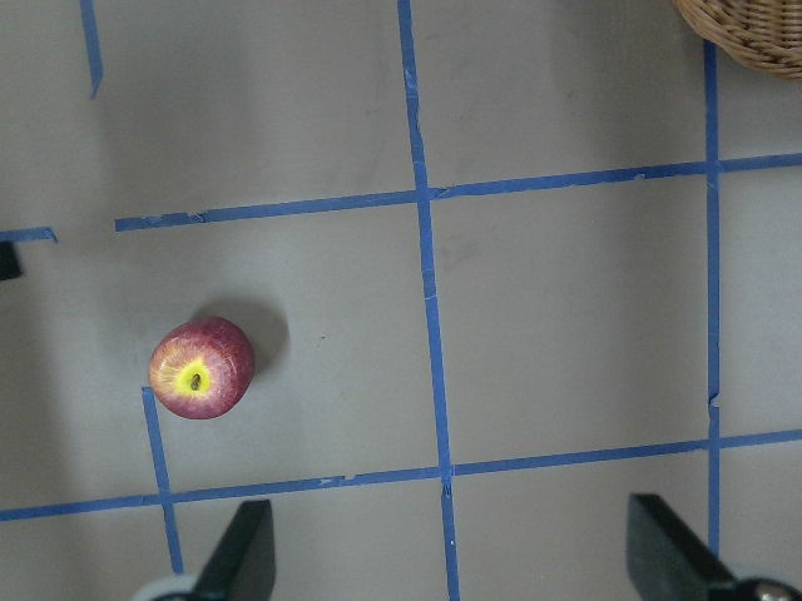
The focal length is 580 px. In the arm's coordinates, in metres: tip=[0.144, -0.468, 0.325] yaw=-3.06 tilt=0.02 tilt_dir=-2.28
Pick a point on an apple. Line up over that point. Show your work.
Apple: at (202, 363)
Where the gripper would land: (412, 332)
Offset right in the picture ≈ -0.155 m
Offset up in the picture ≈ -0.009 m
Picture right, in the arm's axes = (cos(yaw), sin(yaw)) = (cos(-3.06), sin(-3.06)) = (-0.997, -0.082)
Picture up, in the arm's axes = (-sin(yaw), cos(yaw)) = (0.082, -0.997)
Move = offset right × picture right + offset up × picture up = -0.155 × (-0.997, -0.082) + (-0.009) × (0.082, -0.997) = (0.154, 0.022) m
New position = tip + move = (0.144, -0.468) + (0.154, 0.022) = (0.298, -0.446) m
Distance to move = √(0.154² + 0.022²) = 0.156 m
Lined up to begin with (within 0.02 m)? 0.156 ≥ 0.02, so no
